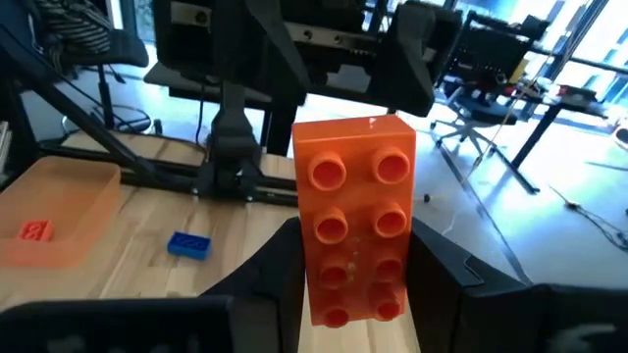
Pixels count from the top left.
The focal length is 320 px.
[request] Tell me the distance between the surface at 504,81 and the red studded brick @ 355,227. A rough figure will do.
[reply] about 2.52 metres
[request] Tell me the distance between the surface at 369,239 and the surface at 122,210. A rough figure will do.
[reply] about 0.62 metres
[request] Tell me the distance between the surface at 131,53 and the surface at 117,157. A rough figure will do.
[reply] about 1.32 metres
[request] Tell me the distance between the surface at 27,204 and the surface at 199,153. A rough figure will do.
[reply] about 0.33 metres
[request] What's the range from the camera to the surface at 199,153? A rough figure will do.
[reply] about 0.76 metres
